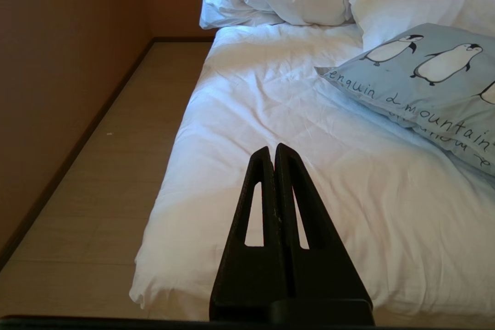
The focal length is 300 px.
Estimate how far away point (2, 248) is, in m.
1.079
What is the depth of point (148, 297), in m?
0.444
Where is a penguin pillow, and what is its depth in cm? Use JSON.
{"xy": [448, 87], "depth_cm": 51.8}
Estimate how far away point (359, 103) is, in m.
0.699
